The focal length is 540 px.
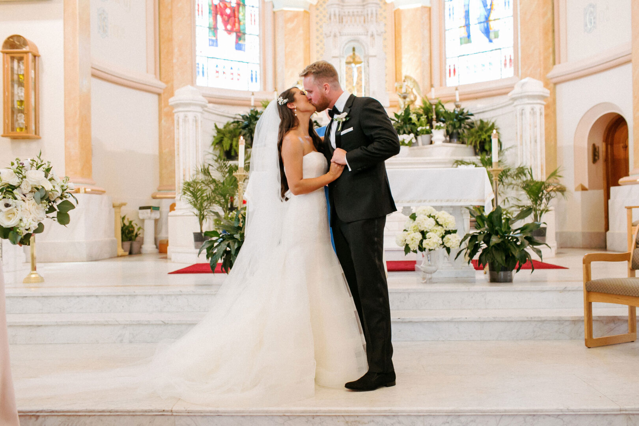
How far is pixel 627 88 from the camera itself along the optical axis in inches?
333

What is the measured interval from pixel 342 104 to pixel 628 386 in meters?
2.08

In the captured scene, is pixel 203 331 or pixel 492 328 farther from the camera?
pixel 492 328

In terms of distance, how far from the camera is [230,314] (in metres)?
2.98

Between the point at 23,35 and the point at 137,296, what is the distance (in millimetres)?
5469

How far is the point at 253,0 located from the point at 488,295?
915 centimetres

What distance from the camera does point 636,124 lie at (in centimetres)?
783

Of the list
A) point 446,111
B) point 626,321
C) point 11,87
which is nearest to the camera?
point 626,321

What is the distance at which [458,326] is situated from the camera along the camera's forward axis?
13.1 ft

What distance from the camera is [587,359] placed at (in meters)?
3.34

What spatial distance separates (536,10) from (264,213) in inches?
340

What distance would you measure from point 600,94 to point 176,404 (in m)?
8.82

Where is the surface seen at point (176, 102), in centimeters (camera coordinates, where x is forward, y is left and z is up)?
(792, 210, 163)

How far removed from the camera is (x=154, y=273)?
5.91 metres

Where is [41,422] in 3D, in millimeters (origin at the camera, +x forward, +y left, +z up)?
(2553, 1321, -995)

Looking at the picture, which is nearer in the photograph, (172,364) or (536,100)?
(172,364)

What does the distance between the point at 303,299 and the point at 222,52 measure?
9299 mm

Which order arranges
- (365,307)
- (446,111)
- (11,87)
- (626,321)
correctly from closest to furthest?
(365,307) < (626,321) < (11,87) < (446,111)

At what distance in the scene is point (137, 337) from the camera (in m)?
4.06

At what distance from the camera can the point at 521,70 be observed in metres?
9.97

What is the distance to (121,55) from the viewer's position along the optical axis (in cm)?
952

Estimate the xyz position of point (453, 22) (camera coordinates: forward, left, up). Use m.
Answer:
(11.00, -2.74, 3.91)

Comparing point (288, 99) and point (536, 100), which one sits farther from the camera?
point (536, 100)
